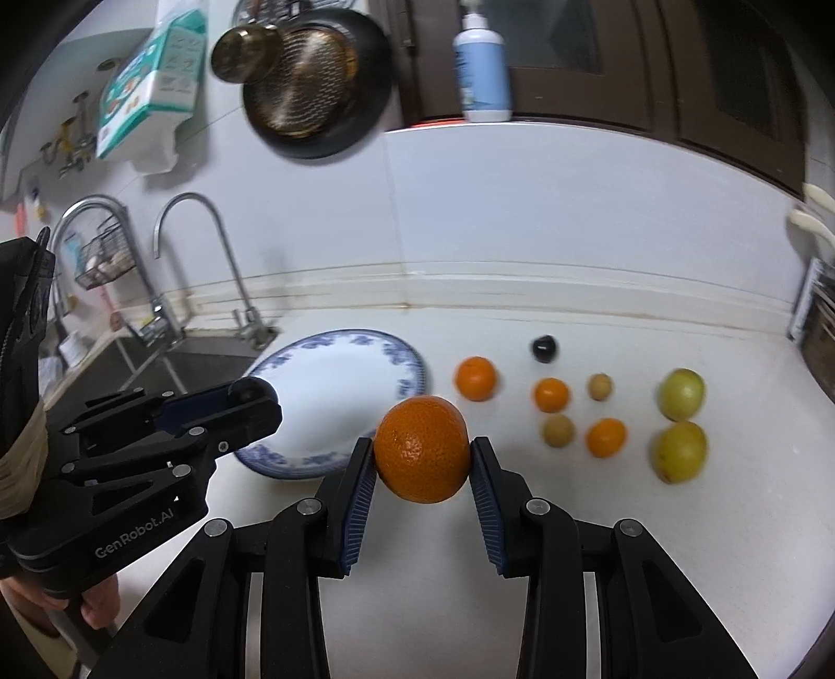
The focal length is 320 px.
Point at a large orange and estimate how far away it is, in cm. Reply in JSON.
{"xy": [421, 446], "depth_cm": 10.2}
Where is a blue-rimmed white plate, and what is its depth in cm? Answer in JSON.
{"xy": [334, 383], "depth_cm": 33.6}
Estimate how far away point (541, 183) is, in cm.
32.4
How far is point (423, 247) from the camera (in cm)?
41.4
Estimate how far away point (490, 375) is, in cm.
28.2
